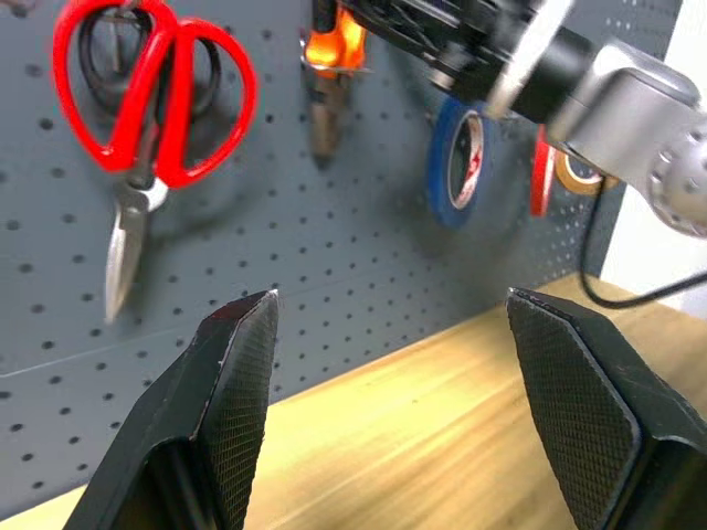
Measured from the camera, pixel (515,30) is 196 mm away.
Measured from the camera, pixel (222,315) is 86 mm away.
Measured from the camera, pixel (20,173) is 213 mm away.
Measured from the camera, pixel (411,318) is 458 mm away.
Measured from the camera, pixel (525,267) is 555 mm away.
Measured from the camera, pixel (428,336) is 483 mm away.
From the look of it, pixel (611,337) is 76 mm from the camera.
distance from pixel (411,318) to pixel (515,30) is roughly 308 mm
